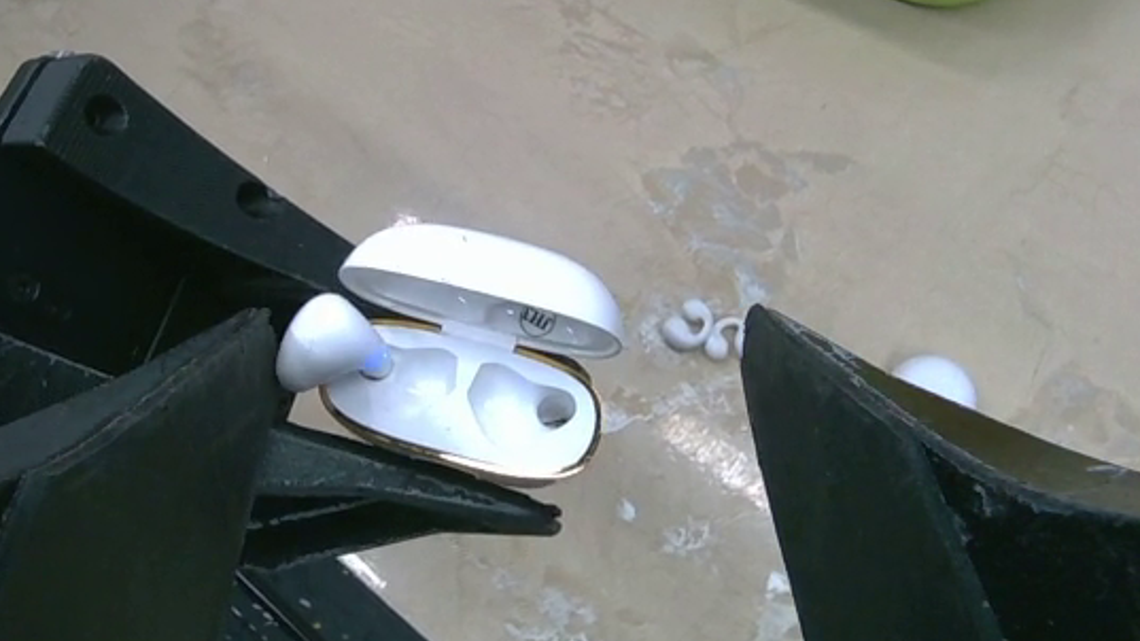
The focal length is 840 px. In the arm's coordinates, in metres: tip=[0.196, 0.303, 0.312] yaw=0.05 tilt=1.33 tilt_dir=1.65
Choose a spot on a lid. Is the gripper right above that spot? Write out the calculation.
Lid: pixel (465, 279)
Where the gripper would land: (516, 343)
Error right in the picture ≈ -0.008 m
Error up in the picture ≈ 0.006 m
Picture right, in the arm's axes = (cos(yaw), sin(yaw)) = (cos(0.05), sin(0.05)) = (0.999, 0.050)
Picture up, in the arm's axes = (-sin(yaw), cos(yaw)) = (-0.050, 0.999)
Move = error right × picture right + error up × picture up = -0.008 × (0.999, 0.050) + 0.006 × (-0.050, 0.999) = (-0.008, 0.006) m
New position = tip + move = (0.196, 0.303) + (-0.008, 0.006) = (0.188, 0.309) m
Distance to move = √((-0.008)² + 0.006²) = 0.010 m
Lined up (within 0.02 m)? 0.010 < 0.02, so yes
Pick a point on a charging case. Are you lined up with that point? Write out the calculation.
Charging case: pixel (489, 395)
Where the gripper would land: (516, 343)
Error right in the picture ≈ -0.005 m
Error up in the picture ≈ -0.010 m
Picture right, in the arm's axes = (cos(yaw), sin(yaw)) = (cos(0.05), sin(0.05)) = (0.999, 0.050)
Picture up, in the arm's axes = (-sin(yaw), cos(yaw)) = (-0.050, 0.999)
Move = error right × picture right + error up × picture up = -0.005 × (0.999, 0.050) + (-0.010) × (-0.050, 0.999) = (-0.004, -0.010) m
New position = tip + move = (0.196, 0.303) + (-0.004, -0.010) = (0.192, 0.293) m
Distance to move = √((-0.004)² + (-0.010)²) = 0.011 m
Lined up (within 0.02 m)? 0.011 < 0.02, so yes
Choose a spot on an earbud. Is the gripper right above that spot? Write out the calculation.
Earbud: pixel (327, 342)
Where the gripper would land: (516, 343)
Error right in the picture ≈ -0.032 m
Error up in the picture ≈ -0.003 m
Picture right, in the arm's axes = (cos(yaw), sin(yaw)) = (cos(0.05), sin(0.05)) = (0.999, 0.050)
Picture up, in the arm's axes = (-sin(yaw), cos(yaw)) = (-0.050, 0.999)
Move = error right × picture right + error up × picture up = -0.032 × (0.999, 0.050) + (-0.003) × (-0.050, 0.999) = (-0.032, -0.005) m
New position = tip + move = (0.196, 0.303) + (-0.032, -0.005) = (0.164, 0.298) m
Distance to move = √((-0.032)² + (-0.005)²) = 0.032 m
Lined up (within 0.02 m)? 0.032 ≥ 0.02, so no
